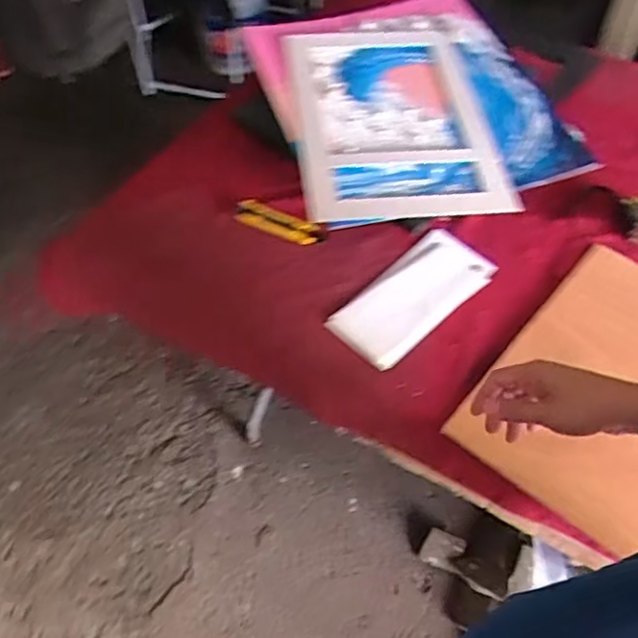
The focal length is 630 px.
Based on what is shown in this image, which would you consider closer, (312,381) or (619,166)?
(312,381)

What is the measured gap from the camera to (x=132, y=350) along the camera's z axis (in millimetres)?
1728

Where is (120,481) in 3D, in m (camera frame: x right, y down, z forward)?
(-0.476, 0.391, 1.518)

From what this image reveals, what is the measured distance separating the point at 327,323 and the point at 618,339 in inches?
15.31

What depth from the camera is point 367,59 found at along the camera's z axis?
1.077 metres

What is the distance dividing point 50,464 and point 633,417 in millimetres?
1390

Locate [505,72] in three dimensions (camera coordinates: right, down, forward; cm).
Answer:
(30.9, -40.8, 104.7)

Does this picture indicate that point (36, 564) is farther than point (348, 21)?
Yes

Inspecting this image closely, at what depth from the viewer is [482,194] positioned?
0.877m

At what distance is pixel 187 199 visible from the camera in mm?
971

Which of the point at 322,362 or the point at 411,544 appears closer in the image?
the point at 322,362

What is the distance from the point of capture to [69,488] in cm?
149.9

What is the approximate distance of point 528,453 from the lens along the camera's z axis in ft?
2.487

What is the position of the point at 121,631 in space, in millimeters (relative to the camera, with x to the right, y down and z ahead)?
(-413, 654, 1323)

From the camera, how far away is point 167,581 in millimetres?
1390

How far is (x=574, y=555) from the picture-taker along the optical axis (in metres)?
0.870

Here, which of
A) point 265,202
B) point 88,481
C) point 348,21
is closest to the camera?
point 265,202

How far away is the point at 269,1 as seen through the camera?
2455mm

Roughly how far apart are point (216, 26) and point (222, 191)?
1.568 meters

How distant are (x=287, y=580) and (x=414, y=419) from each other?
774 millimetres

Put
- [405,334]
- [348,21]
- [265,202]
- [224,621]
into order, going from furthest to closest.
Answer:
[224,621]
[348,21]
[265,202]
[405,334]

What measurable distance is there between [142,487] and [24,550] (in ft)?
0.923

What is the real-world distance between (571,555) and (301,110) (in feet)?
2.537
